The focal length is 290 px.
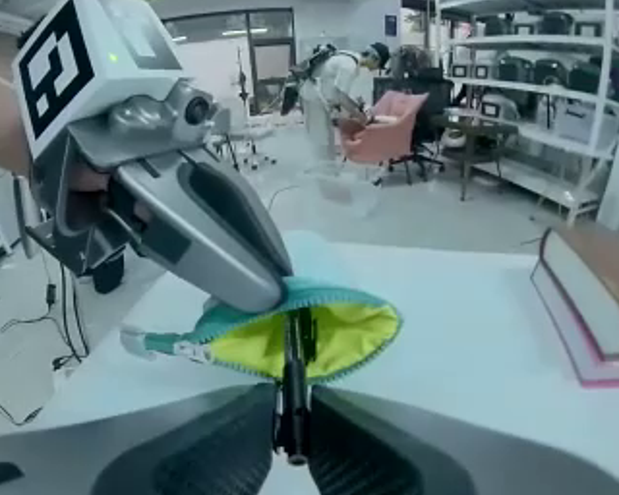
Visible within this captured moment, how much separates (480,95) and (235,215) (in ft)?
11.361

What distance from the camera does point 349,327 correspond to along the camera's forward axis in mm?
168

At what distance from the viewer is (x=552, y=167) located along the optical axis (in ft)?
8.202

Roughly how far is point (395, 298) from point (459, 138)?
10.860 feet

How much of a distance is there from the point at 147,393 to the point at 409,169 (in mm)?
3257

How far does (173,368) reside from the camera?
0.238 m

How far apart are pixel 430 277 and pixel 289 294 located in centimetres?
24.5

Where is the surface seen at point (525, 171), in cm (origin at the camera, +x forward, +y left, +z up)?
(243.6, -207.4, 73.1)

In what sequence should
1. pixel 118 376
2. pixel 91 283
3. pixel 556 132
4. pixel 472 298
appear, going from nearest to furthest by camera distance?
1. pixel 118 376
2. pixel 472 298
3. pixel 91 283
4. pixel 556 132

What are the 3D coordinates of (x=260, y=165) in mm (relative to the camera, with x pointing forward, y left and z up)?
(3507, 603, 1018)

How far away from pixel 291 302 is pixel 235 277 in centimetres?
3.3

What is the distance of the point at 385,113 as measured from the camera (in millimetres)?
2648

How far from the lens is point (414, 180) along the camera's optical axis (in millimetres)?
2795

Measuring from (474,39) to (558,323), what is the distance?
3.227m

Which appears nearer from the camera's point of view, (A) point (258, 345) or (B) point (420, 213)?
(A) point (258, 345)

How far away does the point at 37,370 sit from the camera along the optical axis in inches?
42.74

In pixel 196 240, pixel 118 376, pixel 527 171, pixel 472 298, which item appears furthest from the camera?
pixel 527 171

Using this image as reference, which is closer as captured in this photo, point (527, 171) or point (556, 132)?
point (556, 132)

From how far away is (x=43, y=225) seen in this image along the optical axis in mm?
163

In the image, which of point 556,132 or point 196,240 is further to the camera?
point 556,132

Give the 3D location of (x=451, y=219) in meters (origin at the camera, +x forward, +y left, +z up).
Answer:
(2.094, -1.070, 0.211)

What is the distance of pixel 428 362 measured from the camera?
9.41 inches

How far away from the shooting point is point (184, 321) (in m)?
0.288
